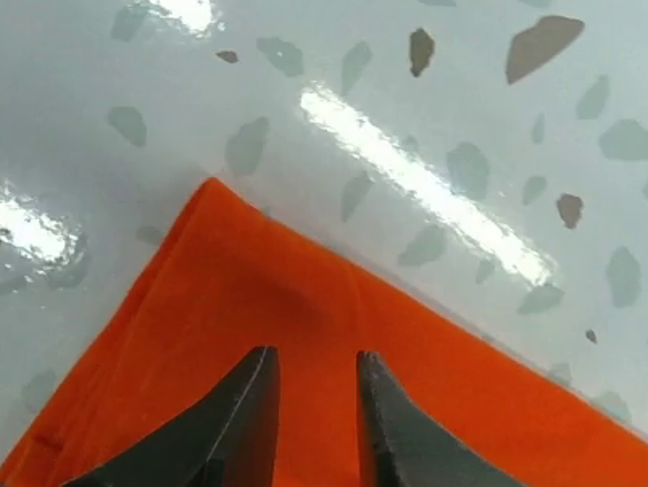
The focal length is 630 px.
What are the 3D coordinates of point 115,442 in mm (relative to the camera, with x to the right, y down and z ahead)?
(-59, 56, 177)

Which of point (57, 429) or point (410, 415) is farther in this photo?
point (57, 429)

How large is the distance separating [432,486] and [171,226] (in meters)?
0.12

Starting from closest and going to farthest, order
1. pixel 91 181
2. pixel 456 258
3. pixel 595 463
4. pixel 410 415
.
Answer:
pixel 410 415 → pixel 91 181 → pixel 456 258 → pixel 595 463

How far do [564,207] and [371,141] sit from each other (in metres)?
0.07

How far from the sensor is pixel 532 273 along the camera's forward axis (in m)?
0.19

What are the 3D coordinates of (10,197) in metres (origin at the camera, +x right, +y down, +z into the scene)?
(-0.081, -0.012, 0.165)

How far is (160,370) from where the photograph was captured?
176 mm

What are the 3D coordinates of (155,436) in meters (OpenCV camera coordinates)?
(-0.025, 0.028, 0.093)

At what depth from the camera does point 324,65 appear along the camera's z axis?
17.1cm

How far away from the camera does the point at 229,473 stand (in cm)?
8.7

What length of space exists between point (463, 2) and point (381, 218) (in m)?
0.06

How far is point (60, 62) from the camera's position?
0.16 metres

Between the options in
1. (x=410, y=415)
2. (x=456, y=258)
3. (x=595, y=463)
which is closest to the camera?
(x=410, y=415)

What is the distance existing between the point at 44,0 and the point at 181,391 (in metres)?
0.11

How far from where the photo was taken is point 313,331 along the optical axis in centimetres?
18.2

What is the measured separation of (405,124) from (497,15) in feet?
0.13

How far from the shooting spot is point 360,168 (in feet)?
0.58

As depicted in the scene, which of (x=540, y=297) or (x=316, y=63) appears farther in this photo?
(x=540, y=297)

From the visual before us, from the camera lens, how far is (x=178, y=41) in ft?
0.54

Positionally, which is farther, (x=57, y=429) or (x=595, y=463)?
(x=595, y=463)

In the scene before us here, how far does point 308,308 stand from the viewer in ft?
0.59

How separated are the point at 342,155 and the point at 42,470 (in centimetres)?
11.7
